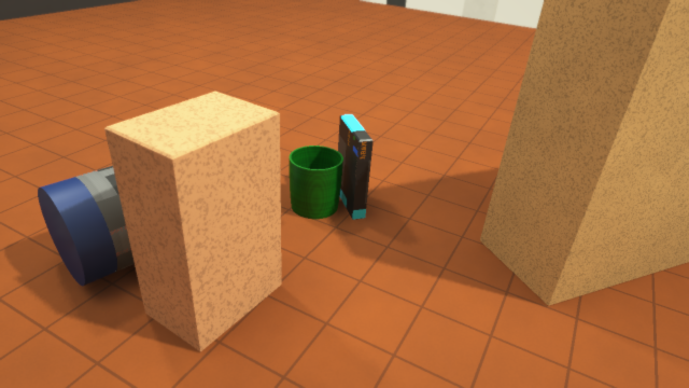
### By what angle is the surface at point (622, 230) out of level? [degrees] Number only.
90

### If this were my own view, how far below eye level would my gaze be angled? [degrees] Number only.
32

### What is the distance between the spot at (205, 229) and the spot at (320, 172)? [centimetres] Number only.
10.8

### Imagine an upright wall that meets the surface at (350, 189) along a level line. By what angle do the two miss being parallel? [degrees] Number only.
1

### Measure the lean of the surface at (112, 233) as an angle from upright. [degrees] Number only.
19

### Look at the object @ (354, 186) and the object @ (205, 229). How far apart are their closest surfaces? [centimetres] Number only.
7.2

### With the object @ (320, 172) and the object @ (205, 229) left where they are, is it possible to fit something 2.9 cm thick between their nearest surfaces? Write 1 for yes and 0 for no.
1

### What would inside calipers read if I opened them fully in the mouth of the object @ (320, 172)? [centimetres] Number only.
3.1

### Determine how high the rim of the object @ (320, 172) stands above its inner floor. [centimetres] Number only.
3.3

